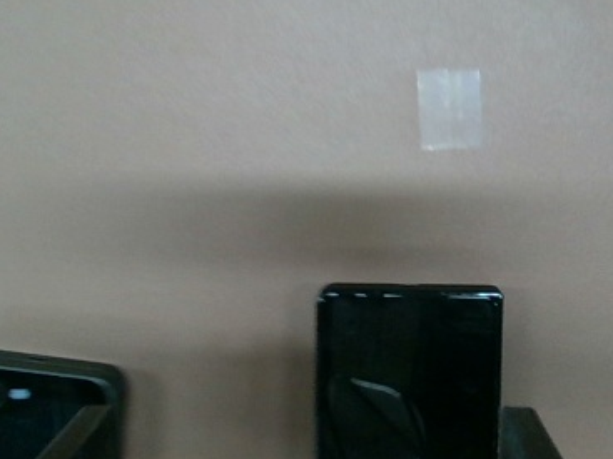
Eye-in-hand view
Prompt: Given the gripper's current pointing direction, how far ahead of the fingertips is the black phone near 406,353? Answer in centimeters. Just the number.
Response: 6.7

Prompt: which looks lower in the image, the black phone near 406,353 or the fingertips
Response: the fingertips

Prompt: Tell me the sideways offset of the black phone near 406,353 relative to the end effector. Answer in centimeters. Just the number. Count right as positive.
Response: +3.0

